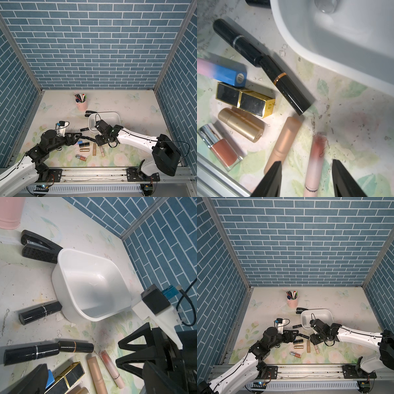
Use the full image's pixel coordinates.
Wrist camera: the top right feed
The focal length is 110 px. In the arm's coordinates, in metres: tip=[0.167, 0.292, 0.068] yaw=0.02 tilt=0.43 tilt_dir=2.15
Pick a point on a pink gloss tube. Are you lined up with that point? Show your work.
Pink gloss tube: at (315, 158)
Going straight down, the gripper lands at: (312, 142)
Offset right in the image ≈ 0.004 m
Offset up in the image ≈ -0.018 m
Image right, in the arm's axes = (cos(yaw), sin(yaw)) = (cos(0.02), sin(0.02)) = (1.000, 0.020)
Image up, in the arm's axes = (-sin(yaw), cos(yaw)) = (-0.020, 1.000)
Move = offset right × image right + offset up × image up = 0.004 × (1.000, 0.020) + (-0.018) × (-0.020, 1.000) = (0.004, -0.018) m
New position = tip + move = (0.167, 0.292) + (0.004, -0.018) = (0.171, 0.274) m
Length of the move = √(0.004² + (-0.018)²) = 0.018 m
Lined up (within 0.02 m)? 0.018 < 0.02, so yes
